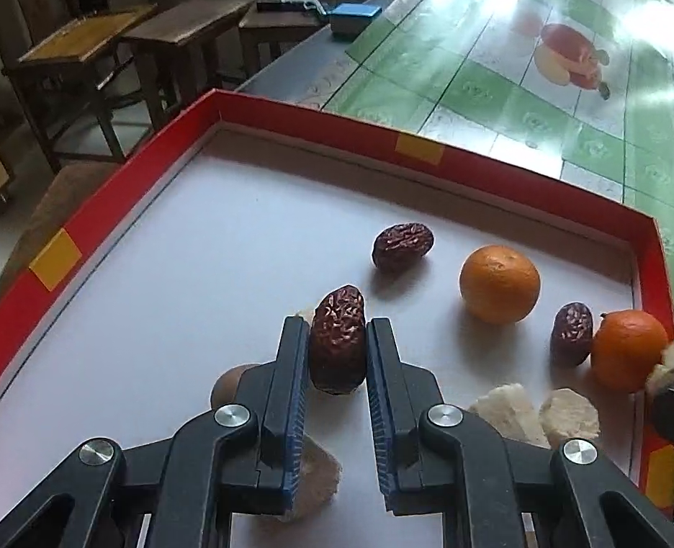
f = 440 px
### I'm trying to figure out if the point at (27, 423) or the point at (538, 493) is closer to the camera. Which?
Going with the point at (538, 493).

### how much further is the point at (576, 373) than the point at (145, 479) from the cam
Approximately 9.6 centimetres.

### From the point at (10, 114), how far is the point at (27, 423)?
They're about 187.3 centimetres apart.

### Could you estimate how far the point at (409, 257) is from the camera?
That's 18.8 centimetres.

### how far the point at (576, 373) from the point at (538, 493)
About 11.6 centimetres.

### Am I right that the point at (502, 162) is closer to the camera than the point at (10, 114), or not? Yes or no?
yes

